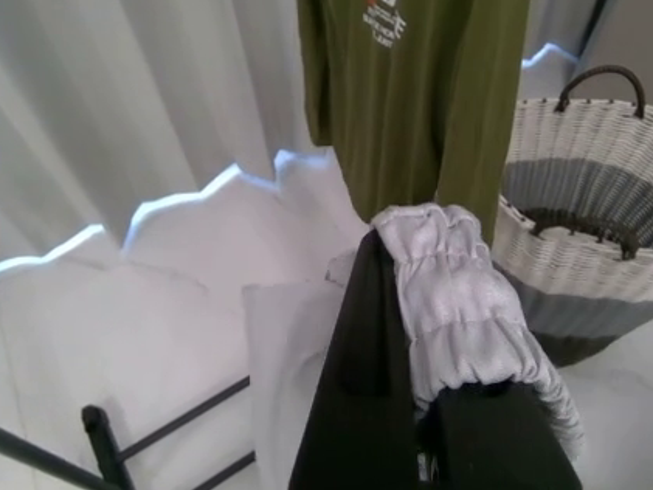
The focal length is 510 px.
Find out if pixel (78, 385) is farther than 2 metres from the camera
Answer in JSON.
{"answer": false}
hey which is further back, pixel (269, 152) or pixel (619, 312)
Answer in JSON.
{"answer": "pixel (269, 152)"}
How much distance separates the camera from pixel (224, 414) (meters)? Answer in JSON.
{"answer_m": 1.04}
How far off is pixel (124, 196) from whoever took this picture (meters)? Answer in JSON.
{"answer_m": 1.30}
